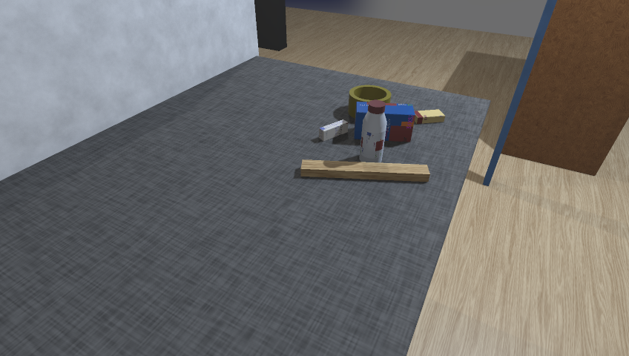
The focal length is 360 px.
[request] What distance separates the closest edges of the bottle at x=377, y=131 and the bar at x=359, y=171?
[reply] 15 mm
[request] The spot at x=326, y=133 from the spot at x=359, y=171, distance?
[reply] 144 mm
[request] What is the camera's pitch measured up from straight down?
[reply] 53°
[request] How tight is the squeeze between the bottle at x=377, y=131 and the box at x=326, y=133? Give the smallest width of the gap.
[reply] 83 mm
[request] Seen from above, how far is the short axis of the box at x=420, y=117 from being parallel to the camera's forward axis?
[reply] 9°
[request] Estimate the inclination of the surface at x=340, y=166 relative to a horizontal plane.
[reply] 1°
